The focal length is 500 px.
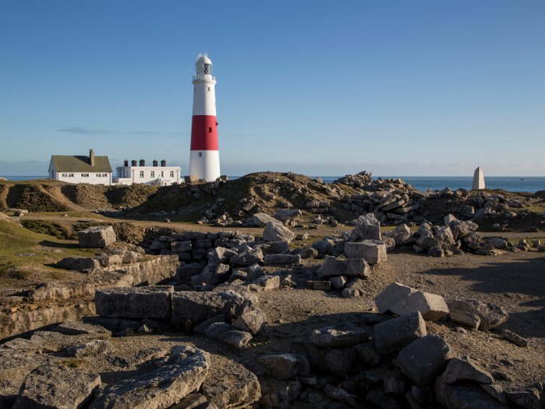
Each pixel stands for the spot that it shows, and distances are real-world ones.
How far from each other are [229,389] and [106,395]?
5.78ft

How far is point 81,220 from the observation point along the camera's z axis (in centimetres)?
2421

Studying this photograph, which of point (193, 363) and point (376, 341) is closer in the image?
point (193, 363)

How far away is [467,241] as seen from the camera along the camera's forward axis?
56.4 feet

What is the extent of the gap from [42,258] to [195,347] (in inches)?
320

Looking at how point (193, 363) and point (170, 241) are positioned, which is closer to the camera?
point (193, 363)

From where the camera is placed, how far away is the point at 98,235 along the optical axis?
17454 mm

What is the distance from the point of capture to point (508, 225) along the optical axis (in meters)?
23.1

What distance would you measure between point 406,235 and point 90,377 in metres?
12.4

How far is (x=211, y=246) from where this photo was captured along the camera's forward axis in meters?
21.7

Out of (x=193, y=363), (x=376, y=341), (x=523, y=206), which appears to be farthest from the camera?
(x=523, y=206)

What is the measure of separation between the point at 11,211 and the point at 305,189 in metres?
16.9

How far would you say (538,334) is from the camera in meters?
10.1

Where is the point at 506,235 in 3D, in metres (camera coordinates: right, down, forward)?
(9.90, 1.30, 21.32)

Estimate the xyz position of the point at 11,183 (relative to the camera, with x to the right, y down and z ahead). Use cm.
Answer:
(-2067, -164, 4005)

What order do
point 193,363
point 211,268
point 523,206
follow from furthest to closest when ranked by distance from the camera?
1. point 523,206
2. point 211,268
3. point 193,363

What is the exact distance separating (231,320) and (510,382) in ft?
16.2

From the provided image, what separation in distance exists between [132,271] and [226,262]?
3009 millimetres

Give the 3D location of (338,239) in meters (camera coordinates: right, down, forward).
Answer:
(2.36, 1.27, 18.10)

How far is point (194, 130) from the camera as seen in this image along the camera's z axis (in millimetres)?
43756

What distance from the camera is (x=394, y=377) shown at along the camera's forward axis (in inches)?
326

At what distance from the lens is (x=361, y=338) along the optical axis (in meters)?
9.11
